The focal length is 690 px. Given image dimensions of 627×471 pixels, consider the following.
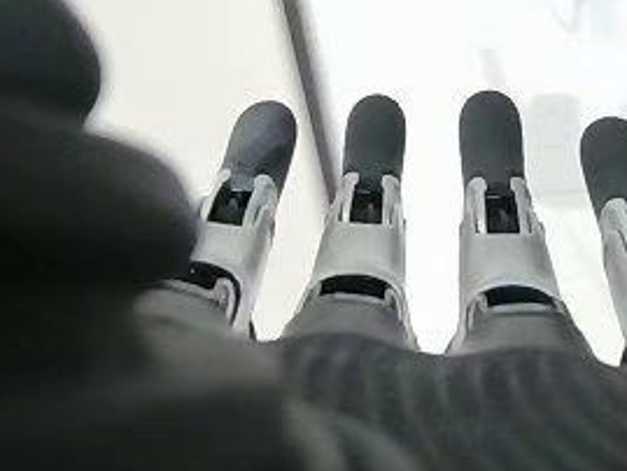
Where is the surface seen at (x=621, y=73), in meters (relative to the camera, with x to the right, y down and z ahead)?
(0.244, -0.127, 0.523)

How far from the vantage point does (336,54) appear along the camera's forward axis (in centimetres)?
57.5

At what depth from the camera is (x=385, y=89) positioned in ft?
1.994

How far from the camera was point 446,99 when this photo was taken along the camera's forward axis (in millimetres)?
591

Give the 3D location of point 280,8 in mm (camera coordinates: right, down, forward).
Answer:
(-25, -167, 496)

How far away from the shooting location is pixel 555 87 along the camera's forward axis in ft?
1.800

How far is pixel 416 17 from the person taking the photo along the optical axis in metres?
0.572

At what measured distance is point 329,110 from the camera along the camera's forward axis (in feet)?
1.827

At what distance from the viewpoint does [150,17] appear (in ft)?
1.245

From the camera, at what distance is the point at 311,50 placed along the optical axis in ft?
1.749

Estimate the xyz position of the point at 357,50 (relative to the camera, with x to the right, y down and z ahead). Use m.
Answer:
(0.039, -0.164, 0.601)

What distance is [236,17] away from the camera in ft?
1.468
